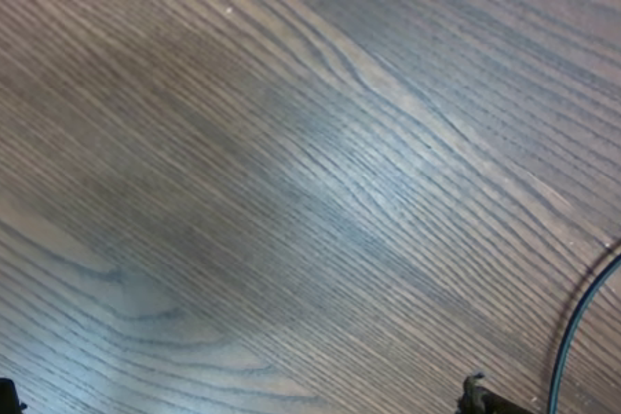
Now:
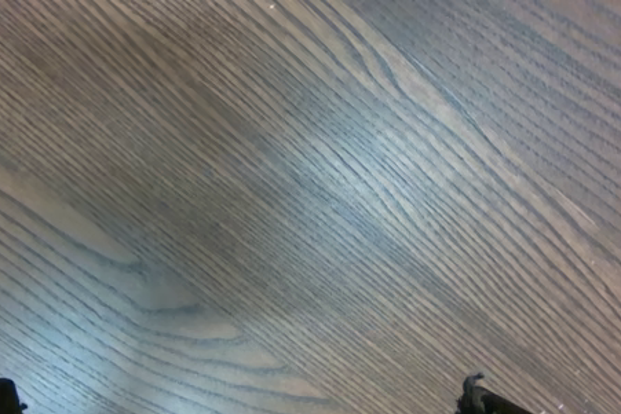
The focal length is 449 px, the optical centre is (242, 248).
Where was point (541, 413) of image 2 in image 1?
[533, 399]
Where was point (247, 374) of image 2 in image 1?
[232, 376]
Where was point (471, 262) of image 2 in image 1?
[448, 250]
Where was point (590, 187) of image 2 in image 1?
[561, 168]
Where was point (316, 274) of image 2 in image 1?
[293, 272]
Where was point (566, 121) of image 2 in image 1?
[531, 104]
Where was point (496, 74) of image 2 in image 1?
[457, 62]
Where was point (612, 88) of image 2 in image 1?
[574, 68]
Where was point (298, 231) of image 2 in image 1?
[271, 230]
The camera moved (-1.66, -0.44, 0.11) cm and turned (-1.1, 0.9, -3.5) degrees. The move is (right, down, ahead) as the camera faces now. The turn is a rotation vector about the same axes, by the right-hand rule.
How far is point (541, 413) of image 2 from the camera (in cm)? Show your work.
Match in image 1: (533, 399)
Lens distortion: small
Corrected for the turn = (533, 399) rotated by (1.1, -0.9, 3.5) degrees = (512, 405)
Shift in x = 512 - 541 = -29 px
Pixels from centre = 512 - 242 = 270 px
Depth = (focal length * move right - pixels from centre * move ahead) / shift = (449 * (-1.66) - 270 * 0.11) / (-29) = (-745.34 - 29.7) / (-29) = -775.04 / (-29) = 26.7 cm
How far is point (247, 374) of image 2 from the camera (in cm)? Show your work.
Match in image 1: (232, 376)
Lens distortion: small
Corrected for the turn = (232, 376) rotated by (1.1, -0.9, 3.5) degrees = (218, 366)
Shift in x = 218 - 247 = -29 px
Pixels from centre = 218 - 242 = -24 px
Depth = (focal length * move right - pixels from centre * move ahead) / shift = (449 * (-1.66) - (-24) * 0.11) / (-29) = (-745.34 - (-2.64)) / (-29) = -742.7 / (-29) = 25.6 cm
